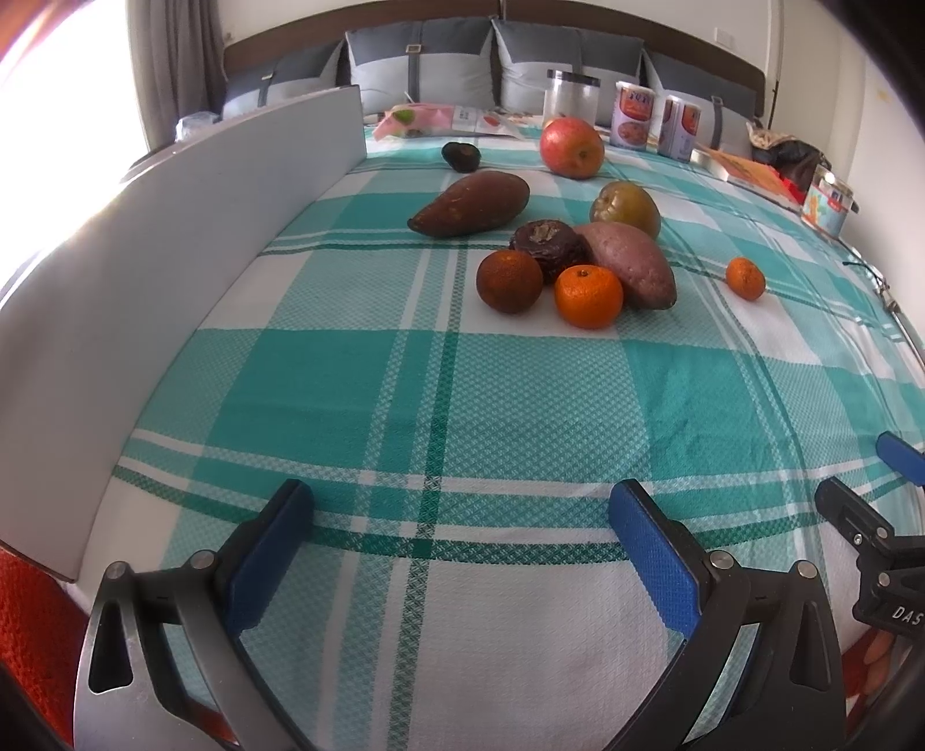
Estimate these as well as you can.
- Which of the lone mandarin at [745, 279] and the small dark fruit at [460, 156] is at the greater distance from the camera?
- the small dark fruit
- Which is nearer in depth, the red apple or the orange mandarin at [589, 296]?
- the orange mandarin
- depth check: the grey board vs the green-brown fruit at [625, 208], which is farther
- the green-brown fruit
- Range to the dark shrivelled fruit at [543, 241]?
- 17.7 cm
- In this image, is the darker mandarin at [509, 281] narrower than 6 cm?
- yes
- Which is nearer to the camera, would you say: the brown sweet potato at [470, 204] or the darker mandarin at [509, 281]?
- the darker mandarin
